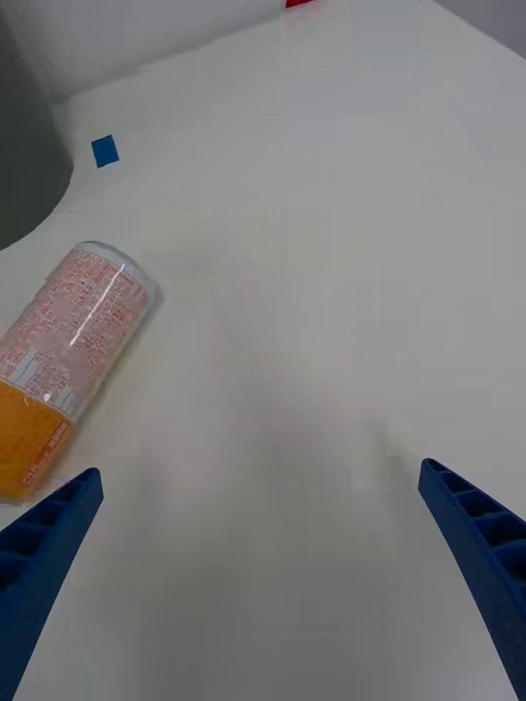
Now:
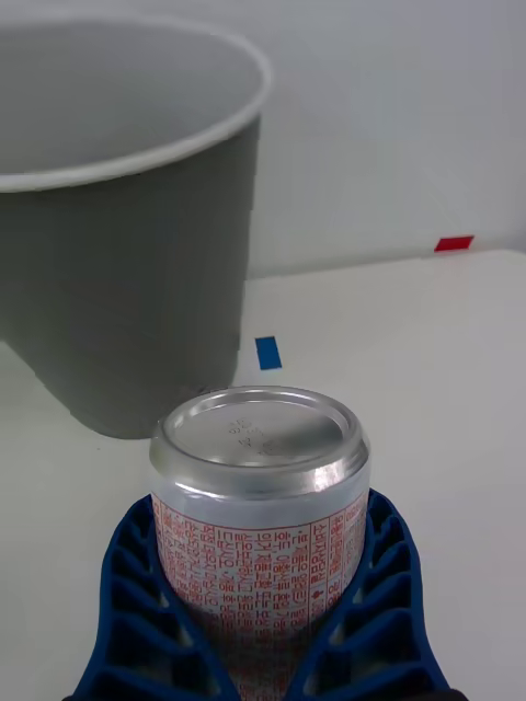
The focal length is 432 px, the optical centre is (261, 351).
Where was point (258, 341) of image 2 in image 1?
[94, 143]
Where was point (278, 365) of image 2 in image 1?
[116, 158]
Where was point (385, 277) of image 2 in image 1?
[231, 53]
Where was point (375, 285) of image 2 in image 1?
[220, 62]
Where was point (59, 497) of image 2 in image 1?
out of view
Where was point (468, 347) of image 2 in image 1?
[320, 90]
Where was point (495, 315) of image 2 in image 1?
[352, 55]
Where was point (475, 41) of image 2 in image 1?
out of view
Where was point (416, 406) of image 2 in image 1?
[262, 155]
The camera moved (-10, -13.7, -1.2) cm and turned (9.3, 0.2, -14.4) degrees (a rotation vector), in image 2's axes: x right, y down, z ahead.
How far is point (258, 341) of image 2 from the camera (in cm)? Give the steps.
Same point in image 1: (94, 143)
Lens distortion: small
With the camera's turn undone = (94, 143) rotated by (-9.3, -0.2, 14.4) degrees = (148, 191)
Parallax in y = 191 - 341 = -150 px
Pixels from centre = 191 - 351 = -160 px
Depth = (focal length * move down - pixels from centre * move ahead) / parallax = (432 * (-13.7) - (-160) * (-1.2)) / (-150) = (-5918.4 - 192) / (-150) = -6110.4 / (-150) = 40.7 cm
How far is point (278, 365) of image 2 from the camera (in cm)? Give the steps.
Same point in image 1: (116, 158)
Lens distortion: small
With the camera's turn undone = (116, 158) rotated by (-9.3, -0.2, 14.4) degrees = (164, 209)
Parallax in y = 209 - 365 = -156 px
Pixels from centre = 209 - 351 = -142 px
Depth = (focal length * move down - pixels from centre * move ahead) / parallax = (432 * (-13.7) - (-142) * (-1.2)) / (-156) = (-5918.4 - 170.4) / (-156) = -6088.8 / (-156) = 39.0 cm
